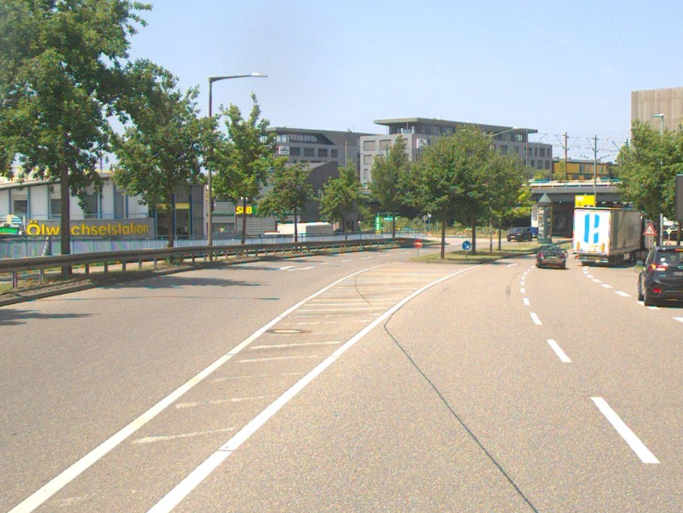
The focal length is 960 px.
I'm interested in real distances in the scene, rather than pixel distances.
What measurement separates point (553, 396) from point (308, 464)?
378 centimetres

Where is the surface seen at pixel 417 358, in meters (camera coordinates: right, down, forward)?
(1.03, 1.31, 12.91)

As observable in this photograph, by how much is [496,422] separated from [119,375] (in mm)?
4913

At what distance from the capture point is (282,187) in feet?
217

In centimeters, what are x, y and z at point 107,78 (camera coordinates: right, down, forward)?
(-680, -496, 2886)

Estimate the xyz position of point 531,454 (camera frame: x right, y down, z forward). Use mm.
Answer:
(1420, 1412, 7110)

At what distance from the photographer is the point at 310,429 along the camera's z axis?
8021mm

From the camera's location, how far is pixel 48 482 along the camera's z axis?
6.26 m

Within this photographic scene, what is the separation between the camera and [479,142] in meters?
73.8

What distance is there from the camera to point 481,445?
290 inches

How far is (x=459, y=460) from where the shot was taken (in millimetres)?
6875

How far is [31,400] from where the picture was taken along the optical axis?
9.49 m

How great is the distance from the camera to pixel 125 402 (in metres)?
9.32

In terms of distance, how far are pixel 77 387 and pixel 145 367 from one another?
59.1 inches

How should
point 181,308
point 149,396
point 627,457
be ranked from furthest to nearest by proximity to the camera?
point 181,308 → point 149,396 → point 627,457

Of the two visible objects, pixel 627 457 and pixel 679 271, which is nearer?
pixel 627 457

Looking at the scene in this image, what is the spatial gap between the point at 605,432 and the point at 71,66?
2658cm

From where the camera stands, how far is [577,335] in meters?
16.3

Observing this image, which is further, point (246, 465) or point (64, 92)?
point (64, 92)

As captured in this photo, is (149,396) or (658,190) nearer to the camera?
(149,396)

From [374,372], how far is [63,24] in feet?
63.9

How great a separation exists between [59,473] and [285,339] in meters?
8.83

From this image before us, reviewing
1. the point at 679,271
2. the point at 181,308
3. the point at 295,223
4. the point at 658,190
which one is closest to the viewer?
the point at 181,308
